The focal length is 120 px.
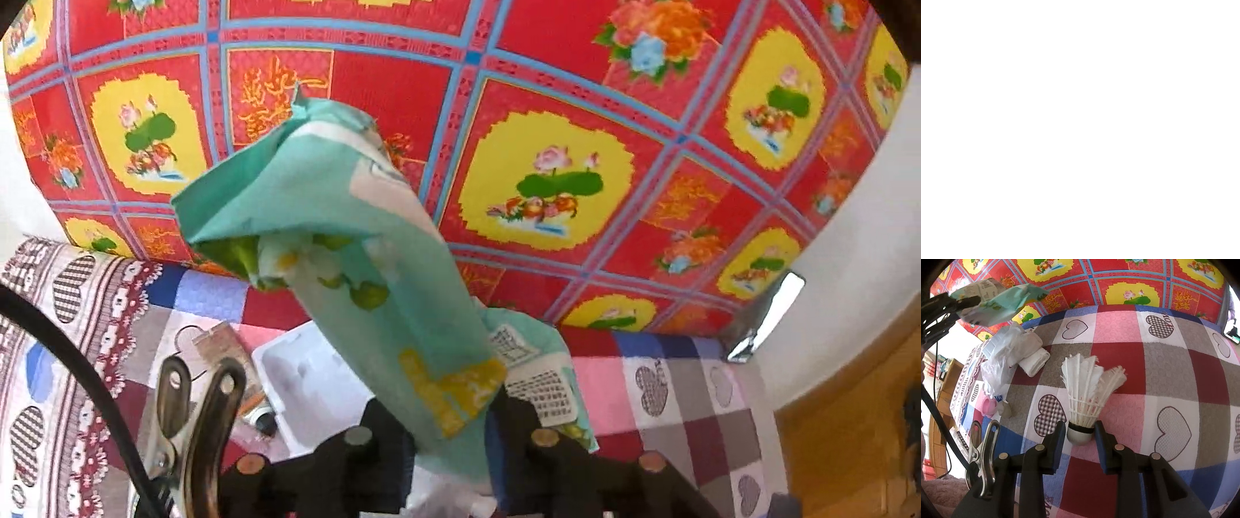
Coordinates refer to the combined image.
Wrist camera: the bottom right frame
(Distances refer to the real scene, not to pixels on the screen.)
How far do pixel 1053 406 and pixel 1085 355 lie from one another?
0.281 ft

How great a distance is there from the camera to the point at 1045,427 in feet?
0.495

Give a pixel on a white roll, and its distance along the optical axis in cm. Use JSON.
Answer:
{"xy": [1034, 360], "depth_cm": 18.7}

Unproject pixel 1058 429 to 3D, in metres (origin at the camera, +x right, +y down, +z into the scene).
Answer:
(-0.020, 0.031, 0.101)

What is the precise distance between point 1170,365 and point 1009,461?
0.190 meters

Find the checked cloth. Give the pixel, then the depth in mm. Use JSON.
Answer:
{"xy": [1150, 370], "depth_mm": 130}

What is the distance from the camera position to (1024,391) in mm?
187

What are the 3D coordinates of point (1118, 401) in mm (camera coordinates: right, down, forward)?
(42, 10, 133)

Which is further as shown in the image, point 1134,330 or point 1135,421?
point 1134,330

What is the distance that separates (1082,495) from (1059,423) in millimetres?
89

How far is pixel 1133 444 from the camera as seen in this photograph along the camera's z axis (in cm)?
10.9

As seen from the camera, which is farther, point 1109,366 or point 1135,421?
point 1109,366

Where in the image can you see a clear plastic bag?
[1000,358]

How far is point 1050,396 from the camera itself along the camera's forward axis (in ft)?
0.541

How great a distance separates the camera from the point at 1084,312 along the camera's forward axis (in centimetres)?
21.5

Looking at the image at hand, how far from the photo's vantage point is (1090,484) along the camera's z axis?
106mm

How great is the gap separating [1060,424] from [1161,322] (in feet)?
0.705

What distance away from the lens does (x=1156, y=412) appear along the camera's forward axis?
112 millimetres

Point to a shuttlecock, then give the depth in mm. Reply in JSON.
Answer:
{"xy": [1086, 397], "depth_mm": 107}

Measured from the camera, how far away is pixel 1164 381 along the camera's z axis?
0.119 meters

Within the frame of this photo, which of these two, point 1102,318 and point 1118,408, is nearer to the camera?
point 1118,408
